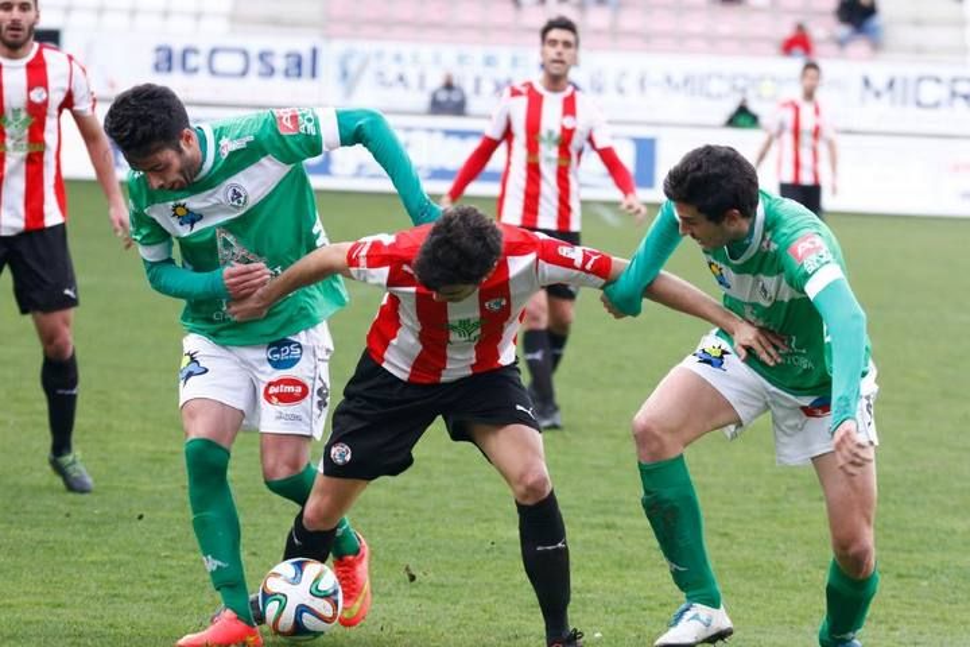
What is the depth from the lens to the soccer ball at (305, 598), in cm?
1060.2
